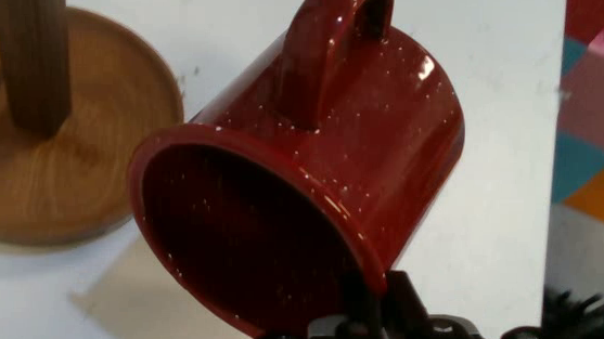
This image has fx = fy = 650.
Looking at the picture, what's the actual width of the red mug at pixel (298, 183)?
6.6 centimetres

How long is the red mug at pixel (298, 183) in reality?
10.9 centimetres

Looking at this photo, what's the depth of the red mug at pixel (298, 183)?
16.1 centimetres

